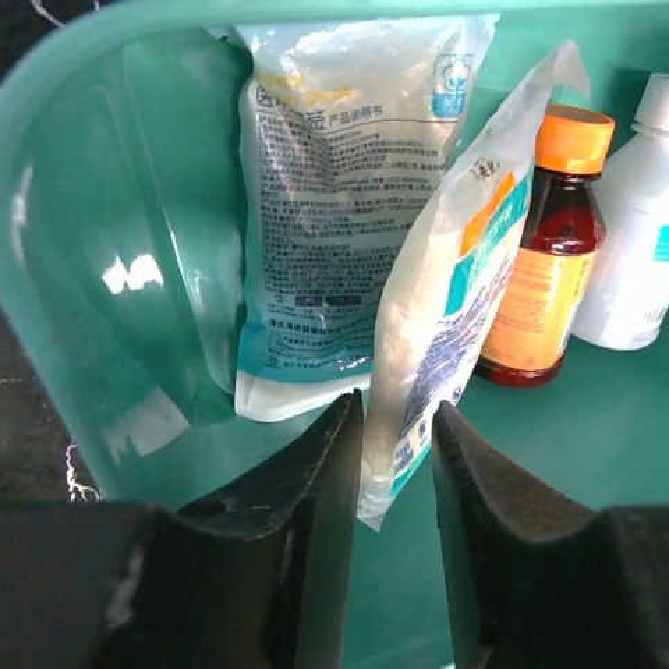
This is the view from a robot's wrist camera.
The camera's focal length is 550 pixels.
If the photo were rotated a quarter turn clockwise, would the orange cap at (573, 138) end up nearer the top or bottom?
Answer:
bottom
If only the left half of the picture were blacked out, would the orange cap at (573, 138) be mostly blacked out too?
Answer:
no
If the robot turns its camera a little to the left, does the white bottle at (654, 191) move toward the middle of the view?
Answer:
no
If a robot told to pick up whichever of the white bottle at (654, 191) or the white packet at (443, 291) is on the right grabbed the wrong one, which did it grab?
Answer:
the white packet
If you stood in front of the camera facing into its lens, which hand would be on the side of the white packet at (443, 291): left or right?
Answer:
left
